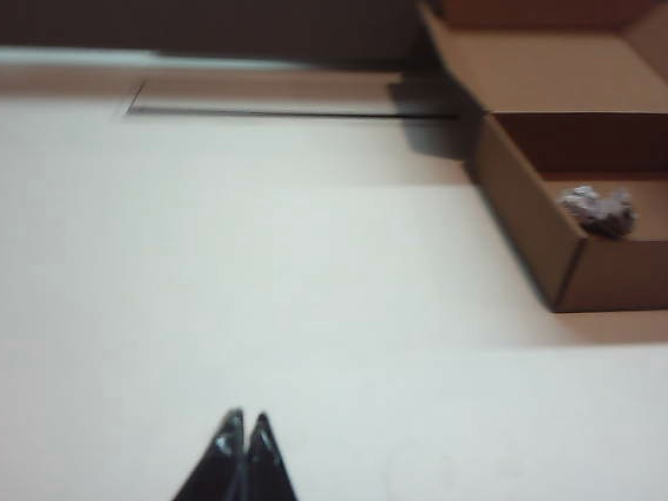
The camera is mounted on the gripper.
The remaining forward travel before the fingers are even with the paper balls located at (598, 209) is 12.5 inches.
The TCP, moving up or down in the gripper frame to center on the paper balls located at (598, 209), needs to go 4.8 inches down.
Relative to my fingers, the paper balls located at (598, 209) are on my right.
